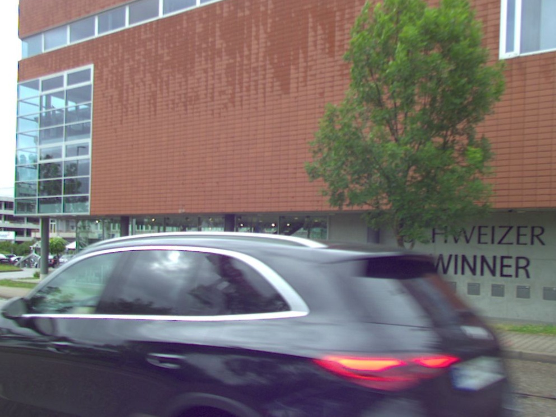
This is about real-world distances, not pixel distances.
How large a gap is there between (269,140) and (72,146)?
13688 millimetres

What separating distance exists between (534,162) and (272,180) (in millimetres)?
10211

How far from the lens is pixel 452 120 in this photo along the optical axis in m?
14.6

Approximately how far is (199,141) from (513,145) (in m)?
13.9

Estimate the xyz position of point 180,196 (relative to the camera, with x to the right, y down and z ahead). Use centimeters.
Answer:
(-493, -56, 2749)

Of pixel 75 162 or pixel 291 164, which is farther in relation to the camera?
pixel 75 162

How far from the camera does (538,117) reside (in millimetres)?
19557

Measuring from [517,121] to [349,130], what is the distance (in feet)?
27.2

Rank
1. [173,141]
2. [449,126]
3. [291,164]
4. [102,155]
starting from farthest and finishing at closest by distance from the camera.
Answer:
[102,155], [173,141], [291,164], [449,126]

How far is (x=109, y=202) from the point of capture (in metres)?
30.1

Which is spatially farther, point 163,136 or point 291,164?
point 163,136

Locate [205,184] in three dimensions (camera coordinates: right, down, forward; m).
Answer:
(-3.54, -1.10, 26.76)

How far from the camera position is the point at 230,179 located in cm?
2590

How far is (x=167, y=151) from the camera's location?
92.4 ft

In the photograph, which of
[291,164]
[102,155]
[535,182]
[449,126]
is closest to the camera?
[449,126]

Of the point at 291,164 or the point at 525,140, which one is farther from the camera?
the point at 291,164

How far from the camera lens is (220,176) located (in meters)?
26.3

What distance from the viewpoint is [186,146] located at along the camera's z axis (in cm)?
2748

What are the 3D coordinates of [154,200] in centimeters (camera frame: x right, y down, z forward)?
(-639, -41, 2839)

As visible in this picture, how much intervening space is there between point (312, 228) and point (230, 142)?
23798 mm

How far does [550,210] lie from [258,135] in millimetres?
11935

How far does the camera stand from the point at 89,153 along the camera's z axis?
3123 cm

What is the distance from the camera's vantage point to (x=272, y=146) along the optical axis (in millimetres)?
24899
